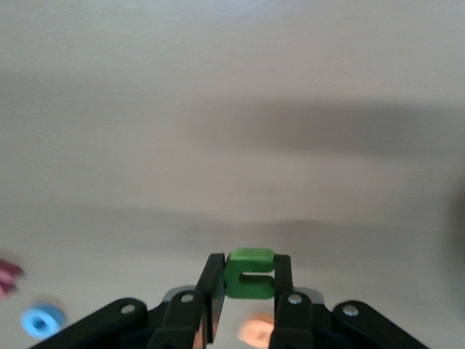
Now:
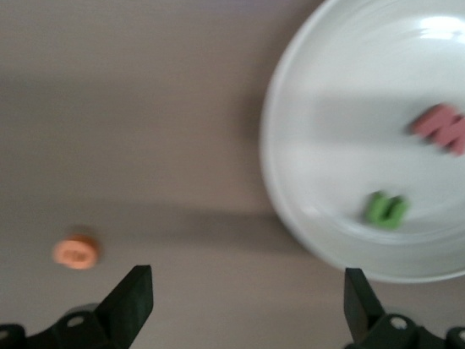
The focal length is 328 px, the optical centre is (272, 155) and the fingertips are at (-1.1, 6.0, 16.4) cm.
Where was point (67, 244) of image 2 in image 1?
[252, 324]
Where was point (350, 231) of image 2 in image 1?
out of view
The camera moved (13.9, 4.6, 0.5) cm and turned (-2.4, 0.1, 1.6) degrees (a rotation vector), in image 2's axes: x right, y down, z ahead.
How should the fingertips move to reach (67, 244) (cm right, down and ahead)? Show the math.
Same point in image 1: (252, 324)
Lens distortion: small
With the camera's turn undone = (252, 324) rotated by (2.4, -0.1, -1.6) degrees = (256, 307)
Disparity in x = 256 − 67 = 189 px
Pixels from centre = 256 − 272 = -16 px
Depth = (focal length × move right − pixels from centre × move ahead) / disparity = (328 × 13.9 − (-16) × 0.5) / 189 = (4559.2 − (-8)) / 189 = 4567.2 / 189 = 24.2 cm
Right of the camera ≈ -15.3 cm
Down from the camera ≈ 6.6 cm
From the fingertips = (right, down, depth) − fingertips = (-15.3, 6.6, 24.2) − (-1.1, 6.0, 16.4) = (-14.2, 0.6, 7.8) cm
Between the fingers? no
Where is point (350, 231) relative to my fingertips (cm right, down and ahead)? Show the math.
Same point in image 1: out of view, so can't triangulate
Estimated depth ≈ 22.3 cm
Right of the camera = (x − centre x) × depth / focal length = (350 − 272) × 22.3 / 328 = 5.3 cm
Down from the camera = (y − centre y) × depth / focal length = (231 − 155) × 22.3 / 328 = 5.2 cm
From the fingertips = (right, down, depth) − fingertips = (5.3, 5.2, 22.3) − (-1.1, 6.0, 16.4) = (6.4, -0.8, 5.9) cm
Between the fingers? no
